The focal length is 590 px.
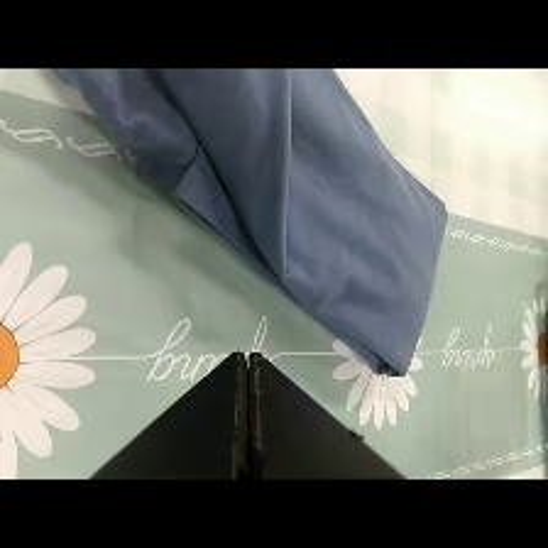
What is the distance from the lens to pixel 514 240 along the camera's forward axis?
64.9cm

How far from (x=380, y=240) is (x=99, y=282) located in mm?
224

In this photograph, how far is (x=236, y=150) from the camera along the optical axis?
0.35 metres

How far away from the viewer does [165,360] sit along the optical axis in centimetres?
34.7

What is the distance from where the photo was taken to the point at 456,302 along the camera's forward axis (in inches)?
22.12

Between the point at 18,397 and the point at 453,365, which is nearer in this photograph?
the point at 18,397

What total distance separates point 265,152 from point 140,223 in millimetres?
86

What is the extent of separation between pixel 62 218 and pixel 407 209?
0.917ft

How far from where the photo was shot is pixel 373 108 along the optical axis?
1.623ft

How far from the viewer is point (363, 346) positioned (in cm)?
46.2

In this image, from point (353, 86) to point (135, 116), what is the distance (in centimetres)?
21.3

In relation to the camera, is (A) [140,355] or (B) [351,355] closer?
(A) [140,355]

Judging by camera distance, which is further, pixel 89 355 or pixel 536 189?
pixel 536 189

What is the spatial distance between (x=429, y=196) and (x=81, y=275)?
33.2cm

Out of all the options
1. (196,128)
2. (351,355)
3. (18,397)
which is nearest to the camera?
(18,397)

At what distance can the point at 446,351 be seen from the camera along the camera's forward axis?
0.55 m

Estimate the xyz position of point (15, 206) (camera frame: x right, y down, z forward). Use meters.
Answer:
(-0.120, -0.039, 0.294)

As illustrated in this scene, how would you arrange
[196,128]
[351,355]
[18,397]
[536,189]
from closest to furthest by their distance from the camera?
[18,397], [196,128], [351,355], [536,189]

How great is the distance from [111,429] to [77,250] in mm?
99

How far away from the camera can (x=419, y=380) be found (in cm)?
51.5

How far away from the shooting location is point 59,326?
30.5 cm

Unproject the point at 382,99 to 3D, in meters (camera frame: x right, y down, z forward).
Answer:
(0.110, -0.158, 0.504)

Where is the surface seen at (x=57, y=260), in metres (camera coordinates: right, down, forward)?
(-0.103, -0.012, 0.307)
